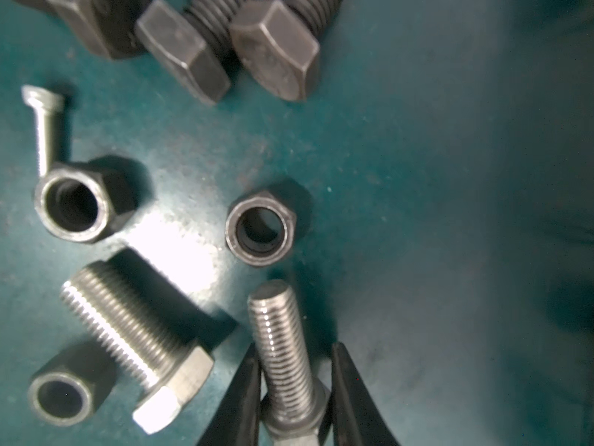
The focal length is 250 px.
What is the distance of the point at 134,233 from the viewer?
8.5 centimetres

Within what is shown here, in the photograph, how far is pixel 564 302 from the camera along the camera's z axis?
10.3cm

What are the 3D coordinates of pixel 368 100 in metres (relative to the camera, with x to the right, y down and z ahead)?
(0.023, -0.038, 0.081)

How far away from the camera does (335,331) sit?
0.098 metres

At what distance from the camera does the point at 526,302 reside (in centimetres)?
10.1

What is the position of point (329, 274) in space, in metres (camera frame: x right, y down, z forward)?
(0.012, 0.018, 0.093)

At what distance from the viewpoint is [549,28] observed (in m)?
0.080

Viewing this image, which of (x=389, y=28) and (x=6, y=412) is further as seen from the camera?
(x=6, y=412)

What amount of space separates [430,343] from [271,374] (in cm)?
6.7

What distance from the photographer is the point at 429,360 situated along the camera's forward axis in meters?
0.104

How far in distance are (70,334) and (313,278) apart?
3.62 inches

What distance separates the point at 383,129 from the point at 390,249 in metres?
0.040

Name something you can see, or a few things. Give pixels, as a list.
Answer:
- silver bolt (274, 316)

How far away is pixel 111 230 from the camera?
0.078m

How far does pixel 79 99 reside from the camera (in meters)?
0.075

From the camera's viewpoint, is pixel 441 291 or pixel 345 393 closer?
pixel 345 393

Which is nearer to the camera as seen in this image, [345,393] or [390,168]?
[345,393]

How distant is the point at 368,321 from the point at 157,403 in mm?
74
